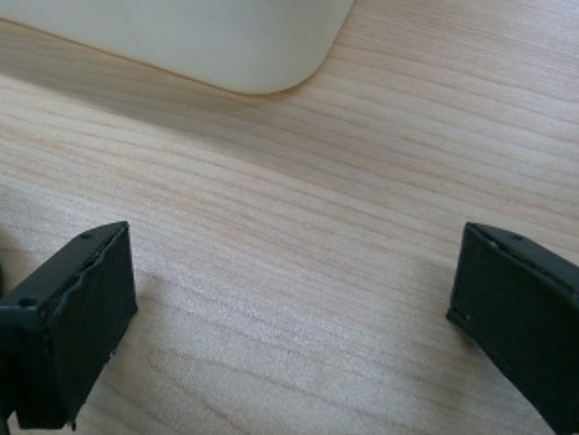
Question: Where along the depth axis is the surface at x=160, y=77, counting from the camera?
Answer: 13.7 centimetres.

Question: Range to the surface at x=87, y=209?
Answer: 11.1 centimetres.

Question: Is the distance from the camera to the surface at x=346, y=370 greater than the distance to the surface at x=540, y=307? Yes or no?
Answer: Yes.

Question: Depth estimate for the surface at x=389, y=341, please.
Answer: 9.9 centimetres.

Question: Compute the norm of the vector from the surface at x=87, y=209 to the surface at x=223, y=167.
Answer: 4.2 centimetres.

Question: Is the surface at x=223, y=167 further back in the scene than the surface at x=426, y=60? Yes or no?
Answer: No.

